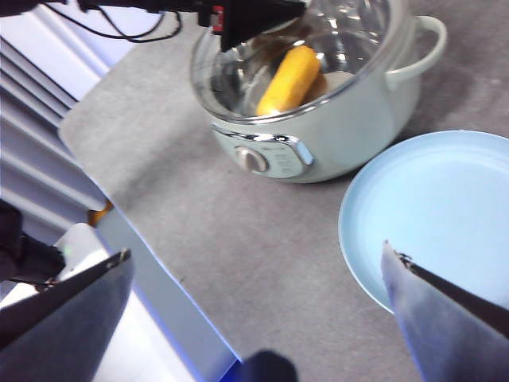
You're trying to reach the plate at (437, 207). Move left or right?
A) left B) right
B)
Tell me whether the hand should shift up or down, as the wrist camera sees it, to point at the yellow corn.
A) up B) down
A)
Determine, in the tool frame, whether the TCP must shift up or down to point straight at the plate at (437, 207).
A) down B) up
A)
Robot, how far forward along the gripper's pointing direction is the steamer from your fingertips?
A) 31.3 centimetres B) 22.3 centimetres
B)
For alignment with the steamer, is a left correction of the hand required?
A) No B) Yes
A)
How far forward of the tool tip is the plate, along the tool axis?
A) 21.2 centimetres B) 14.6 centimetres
A)
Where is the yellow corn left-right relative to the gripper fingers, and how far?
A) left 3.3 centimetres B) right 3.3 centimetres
B)
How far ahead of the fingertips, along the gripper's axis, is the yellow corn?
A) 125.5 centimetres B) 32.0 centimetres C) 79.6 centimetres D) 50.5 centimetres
B)
